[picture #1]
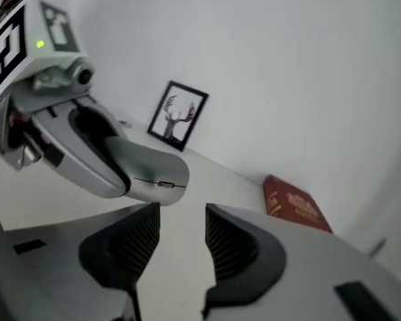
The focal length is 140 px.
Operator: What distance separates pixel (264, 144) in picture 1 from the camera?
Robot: 16.3 in.
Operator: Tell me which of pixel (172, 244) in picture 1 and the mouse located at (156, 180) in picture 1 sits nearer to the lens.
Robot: The mouse located at (156, 180) in picture 1.
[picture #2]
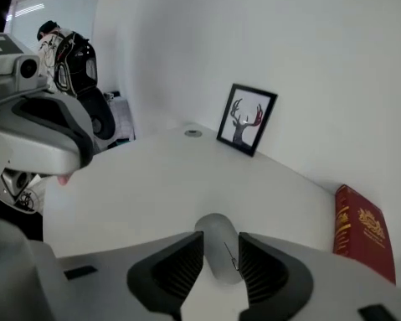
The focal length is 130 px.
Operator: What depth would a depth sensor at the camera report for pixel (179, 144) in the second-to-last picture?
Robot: 17.4 in.
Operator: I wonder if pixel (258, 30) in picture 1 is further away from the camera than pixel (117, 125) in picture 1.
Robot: Yep.
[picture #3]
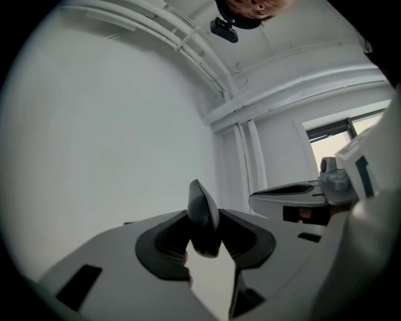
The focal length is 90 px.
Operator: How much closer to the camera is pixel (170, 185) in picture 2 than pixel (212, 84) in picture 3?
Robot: 48.4 in.
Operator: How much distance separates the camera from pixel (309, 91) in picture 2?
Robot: 9.1 in.
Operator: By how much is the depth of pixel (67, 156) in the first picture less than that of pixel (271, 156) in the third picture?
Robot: 37.0 in.
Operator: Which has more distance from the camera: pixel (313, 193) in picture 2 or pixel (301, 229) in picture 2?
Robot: Pixel (313, 193) in picture 2.
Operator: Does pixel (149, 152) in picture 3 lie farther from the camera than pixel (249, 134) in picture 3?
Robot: Nope.
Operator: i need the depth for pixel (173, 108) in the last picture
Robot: 33.8 in.
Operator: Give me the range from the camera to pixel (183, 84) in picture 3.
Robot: 42.4 in.
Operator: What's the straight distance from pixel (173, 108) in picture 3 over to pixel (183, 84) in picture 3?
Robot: 22.7 in.
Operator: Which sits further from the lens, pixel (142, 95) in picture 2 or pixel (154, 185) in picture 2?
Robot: Pixel (142, 95) in picture 2.
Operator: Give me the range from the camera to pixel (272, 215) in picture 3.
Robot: 3.5 in.
